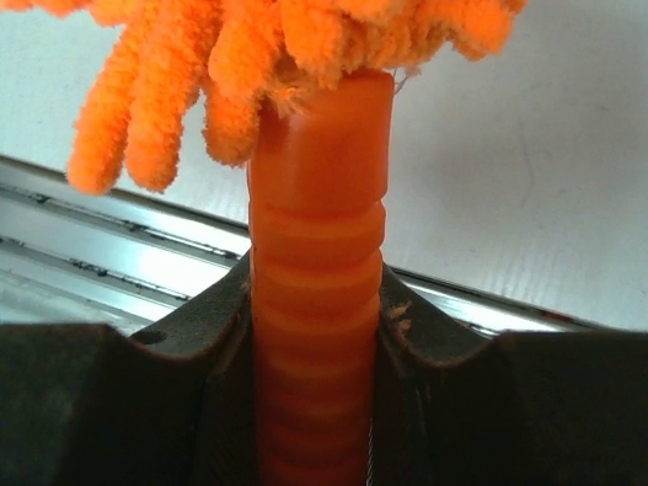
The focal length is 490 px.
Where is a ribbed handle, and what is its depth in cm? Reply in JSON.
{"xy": [319, 166], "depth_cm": 7.5}
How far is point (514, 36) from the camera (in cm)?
21.1
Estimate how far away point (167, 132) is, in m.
0.07
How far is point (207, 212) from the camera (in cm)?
24.6
